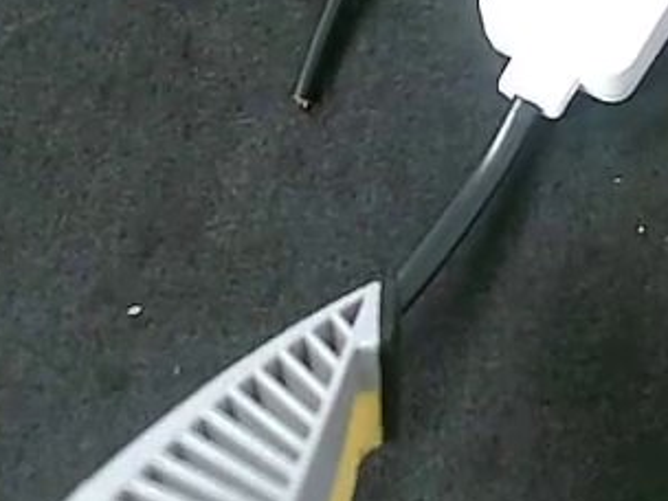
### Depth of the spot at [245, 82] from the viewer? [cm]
18.9

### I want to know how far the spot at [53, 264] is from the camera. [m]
0.193

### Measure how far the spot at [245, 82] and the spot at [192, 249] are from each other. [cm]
3.3

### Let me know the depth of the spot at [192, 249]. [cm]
18.6

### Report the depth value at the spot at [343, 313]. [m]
0.121

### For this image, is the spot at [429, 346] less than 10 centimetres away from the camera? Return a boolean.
false

